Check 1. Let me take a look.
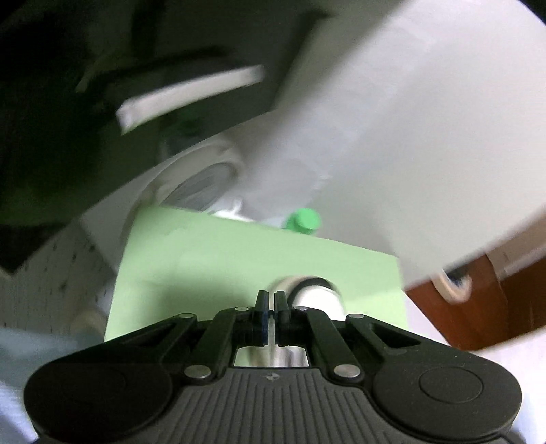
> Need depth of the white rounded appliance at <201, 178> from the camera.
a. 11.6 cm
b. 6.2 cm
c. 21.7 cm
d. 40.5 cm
d
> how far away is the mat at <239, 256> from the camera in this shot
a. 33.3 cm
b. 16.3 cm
a
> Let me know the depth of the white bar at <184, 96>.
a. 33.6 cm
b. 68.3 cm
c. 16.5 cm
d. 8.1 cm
c
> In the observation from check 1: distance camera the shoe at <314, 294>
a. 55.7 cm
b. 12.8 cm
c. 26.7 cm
c
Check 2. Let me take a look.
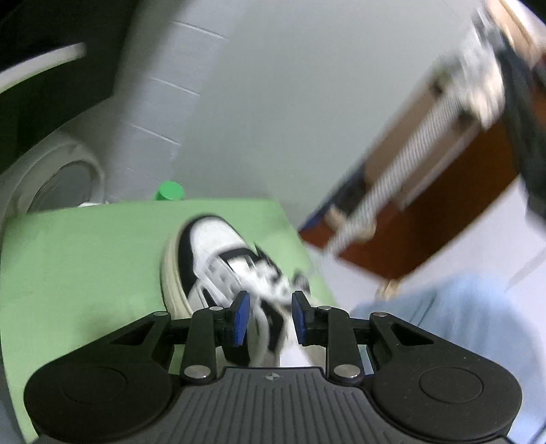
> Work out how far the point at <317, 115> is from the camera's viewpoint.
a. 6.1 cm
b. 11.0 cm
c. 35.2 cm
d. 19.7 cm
c
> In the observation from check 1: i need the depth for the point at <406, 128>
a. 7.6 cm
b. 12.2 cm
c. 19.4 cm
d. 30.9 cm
d
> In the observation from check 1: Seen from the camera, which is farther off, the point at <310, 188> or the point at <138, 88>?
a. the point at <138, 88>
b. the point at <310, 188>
b
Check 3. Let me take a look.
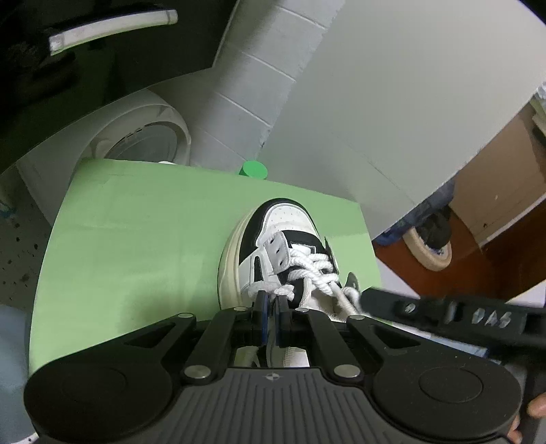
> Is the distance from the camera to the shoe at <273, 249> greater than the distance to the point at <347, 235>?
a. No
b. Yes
a
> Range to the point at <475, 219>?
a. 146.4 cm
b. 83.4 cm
a
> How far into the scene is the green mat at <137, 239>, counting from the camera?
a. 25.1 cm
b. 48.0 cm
a
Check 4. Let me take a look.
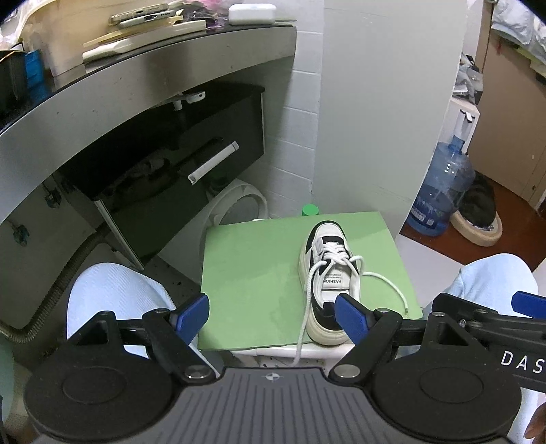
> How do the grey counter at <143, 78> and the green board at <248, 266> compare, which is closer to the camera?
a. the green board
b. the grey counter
b
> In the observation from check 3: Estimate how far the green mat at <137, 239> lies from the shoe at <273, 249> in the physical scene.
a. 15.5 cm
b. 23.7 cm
a
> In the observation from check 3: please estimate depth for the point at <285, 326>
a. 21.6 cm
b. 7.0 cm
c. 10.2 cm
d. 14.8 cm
c
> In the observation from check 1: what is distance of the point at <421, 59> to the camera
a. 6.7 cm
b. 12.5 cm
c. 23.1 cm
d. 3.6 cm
c
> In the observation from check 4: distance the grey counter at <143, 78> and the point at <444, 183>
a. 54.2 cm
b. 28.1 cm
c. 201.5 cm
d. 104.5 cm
d
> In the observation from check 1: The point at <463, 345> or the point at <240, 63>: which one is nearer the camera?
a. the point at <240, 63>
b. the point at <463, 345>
a
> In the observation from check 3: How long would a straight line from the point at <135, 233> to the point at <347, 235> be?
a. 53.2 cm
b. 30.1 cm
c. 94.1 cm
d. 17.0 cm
b
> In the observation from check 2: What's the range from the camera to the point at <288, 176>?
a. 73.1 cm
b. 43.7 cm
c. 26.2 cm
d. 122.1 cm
b
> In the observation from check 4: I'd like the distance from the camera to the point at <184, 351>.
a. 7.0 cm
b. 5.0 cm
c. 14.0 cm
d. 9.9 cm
a
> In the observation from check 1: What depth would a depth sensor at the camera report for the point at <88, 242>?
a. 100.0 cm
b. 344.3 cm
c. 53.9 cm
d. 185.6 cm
c
